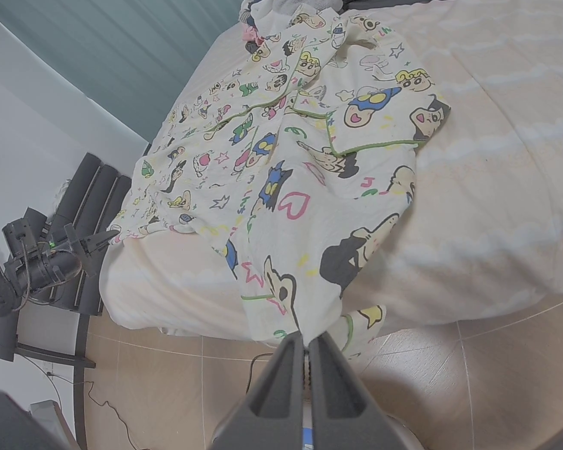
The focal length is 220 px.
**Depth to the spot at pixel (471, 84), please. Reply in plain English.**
Somewhere near 14.4 cm.

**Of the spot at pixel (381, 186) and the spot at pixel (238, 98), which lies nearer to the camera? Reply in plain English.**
Looks like the spot at pixel (381, 186).

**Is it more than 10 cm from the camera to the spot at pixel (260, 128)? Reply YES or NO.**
YES

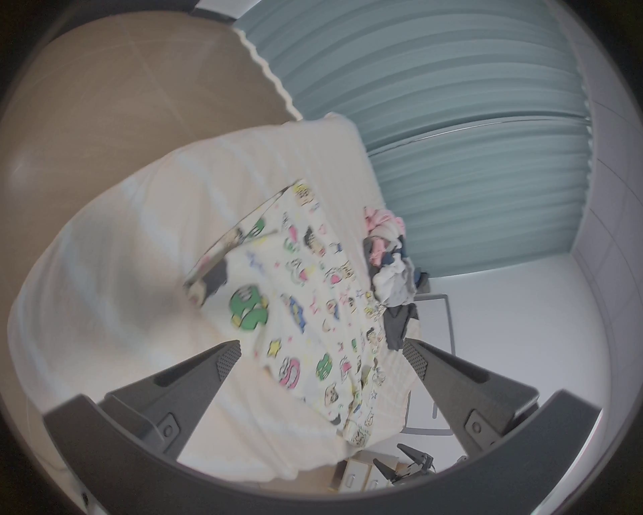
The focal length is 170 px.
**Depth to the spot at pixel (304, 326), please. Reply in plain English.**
Somewhere near 22.8 cm.

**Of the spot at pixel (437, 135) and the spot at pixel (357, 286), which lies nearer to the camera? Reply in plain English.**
Looks like the spot at pixel (357, 286).

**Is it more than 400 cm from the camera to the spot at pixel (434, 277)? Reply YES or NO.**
NO

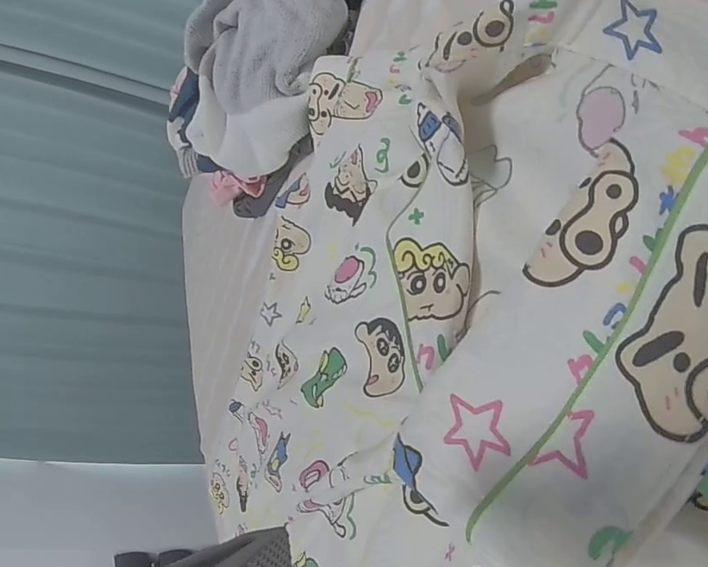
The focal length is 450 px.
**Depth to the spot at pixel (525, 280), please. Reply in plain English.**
Somewhere near 13.0 cm.

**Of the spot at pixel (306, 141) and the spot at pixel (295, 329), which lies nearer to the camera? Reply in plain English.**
Looks like the spot at pixel (295, 329).

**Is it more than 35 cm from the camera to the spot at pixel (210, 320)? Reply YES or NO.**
YES

